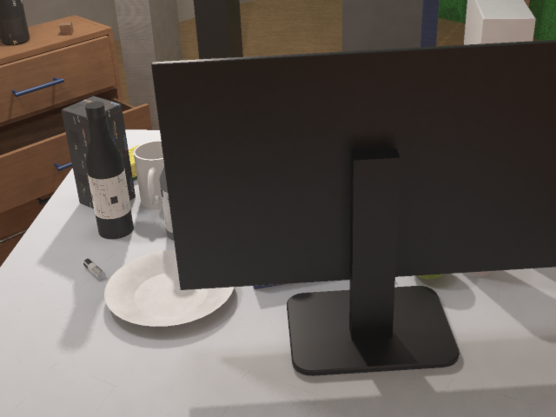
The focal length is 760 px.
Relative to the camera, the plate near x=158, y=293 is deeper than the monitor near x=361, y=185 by 23.9 centimeters.
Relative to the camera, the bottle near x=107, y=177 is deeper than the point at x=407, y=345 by 22.0 centimeters.
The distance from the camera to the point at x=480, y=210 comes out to 96.4 centimeters.
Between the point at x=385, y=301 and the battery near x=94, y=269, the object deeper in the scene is the battery near x=94, y=269.
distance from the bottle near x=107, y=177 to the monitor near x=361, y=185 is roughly 49.7 centimeters
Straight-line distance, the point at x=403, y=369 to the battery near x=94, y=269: 50.6 centimeters.
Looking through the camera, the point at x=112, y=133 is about 132.2 centimeters away.
